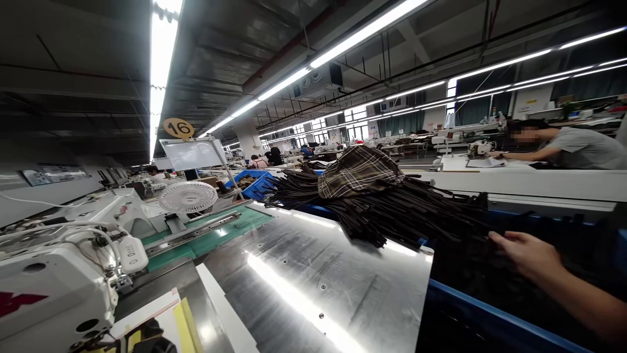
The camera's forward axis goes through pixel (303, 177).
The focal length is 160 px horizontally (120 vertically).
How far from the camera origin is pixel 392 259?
0.36 meters

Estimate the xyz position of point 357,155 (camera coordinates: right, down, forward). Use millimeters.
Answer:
(261, -140, 759)

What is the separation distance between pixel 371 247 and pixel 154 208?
101.3 centimetres

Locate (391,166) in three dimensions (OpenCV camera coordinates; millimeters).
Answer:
(356, -60, 634)

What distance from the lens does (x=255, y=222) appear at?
661 millimetres

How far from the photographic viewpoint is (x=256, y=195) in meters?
1.40

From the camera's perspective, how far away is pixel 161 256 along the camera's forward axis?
521 mm

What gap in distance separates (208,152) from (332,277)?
1.03 m

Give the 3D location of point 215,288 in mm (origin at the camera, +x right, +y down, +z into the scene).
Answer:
(-201, 333, 352)

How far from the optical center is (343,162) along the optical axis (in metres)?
0.78

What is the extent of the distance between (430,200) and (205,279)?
0.77m

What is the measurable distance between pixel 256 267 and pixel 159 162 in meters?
3.06

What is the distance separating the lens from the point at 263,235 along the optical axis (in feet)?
1.78

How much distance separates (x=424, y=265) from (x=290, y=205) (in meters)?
0.63

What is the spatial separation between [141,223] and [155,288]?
458 millimetres

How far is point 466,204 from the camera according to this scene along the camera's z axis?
656 mm

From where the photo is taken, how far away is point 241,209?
849 millimetres

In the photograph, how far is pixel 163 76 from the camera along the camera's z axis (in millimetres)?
1605
